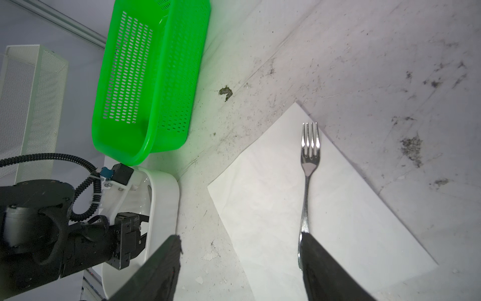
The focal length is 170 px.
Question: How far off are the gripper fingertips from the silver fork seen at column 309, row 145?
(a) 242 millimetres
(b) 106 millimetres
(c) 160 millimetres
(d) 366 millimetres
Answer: c

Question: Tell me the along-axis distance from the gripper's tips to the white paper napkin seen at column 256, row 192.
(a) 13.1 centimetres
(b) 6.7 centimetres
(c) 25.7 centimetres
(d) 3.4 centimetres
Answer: a

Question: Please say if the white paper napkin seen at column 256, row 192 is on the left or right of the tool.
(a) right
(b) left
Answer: a

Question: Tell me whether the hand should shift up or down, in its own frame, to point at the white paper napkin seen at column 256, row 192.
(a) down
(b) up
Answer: a

